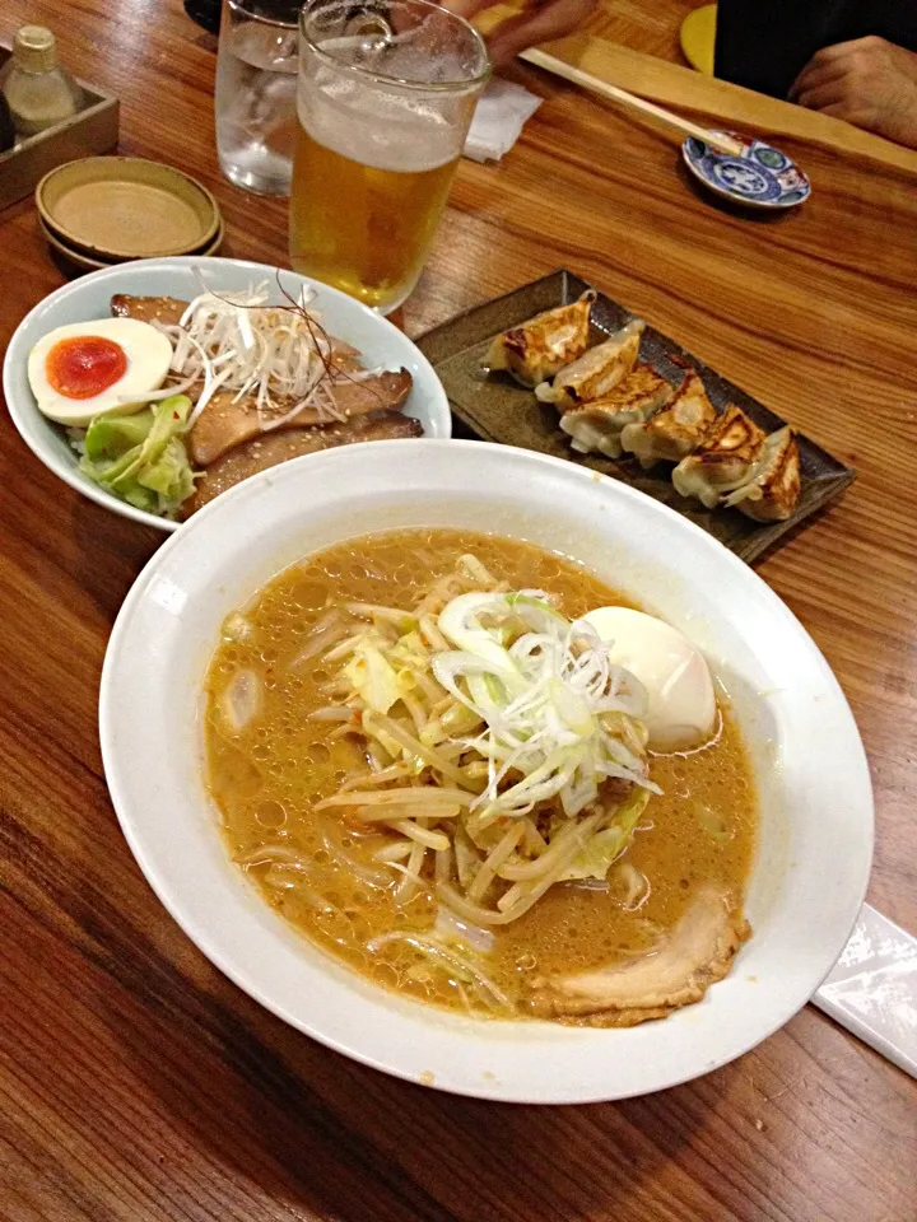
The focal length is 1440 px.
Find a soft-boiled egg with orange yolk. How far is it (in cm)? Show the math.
Location: (97, 369)
Endpoints: (32, 387), (171, 349)
Apparent span = sqrt((171 - 32)^2 + (387 - 349)^2) = 144 px
Physical span: about 5.8 cm
Depth = focal length * physical span / apparent span = 1440 * 5.8 / 144 = 58.0 cm
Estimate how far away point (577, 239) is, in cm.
77.7
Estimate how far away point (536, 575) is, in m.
0.567
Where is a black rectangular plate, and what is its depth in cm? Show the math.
Location: (547, 435)
Endpoints: (428, 332), (825, 504)
Apparent span = sqrt((825 - 428)^2 + (504 - 332)^2) = 433 px
Physical span: about 20.3 cm
Depth = focal length * physical span / apparent span = 1440 * 20.3 / 433 = 67.5 cm
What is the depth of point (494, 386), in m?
0.681
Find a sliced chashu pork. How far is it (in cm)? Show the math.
Location: (293, 449)
Endpoints: (184, 503), (408, 416)
Apparent span = sqrt((408 - 184)^2 + (503 - 416)^2) = 240 px
Physical span: about 9.9 cm
Depth = focal length * physical span / apparent span = 1440 * 9.9 / 240 = 59.4 cm
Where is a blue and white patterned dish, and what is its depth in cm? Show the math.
Location: (748, 173)
Endpoints: (682, 153), (810, 192)
Apparent span = sqrt((810 - 682)^2 + (192 - 153)^2) = 134 px
Physical span: about 7.8 cm
Depth = focal length * physical span / apparent span = 1440 * 7.8 / 134 = 83.8 cm
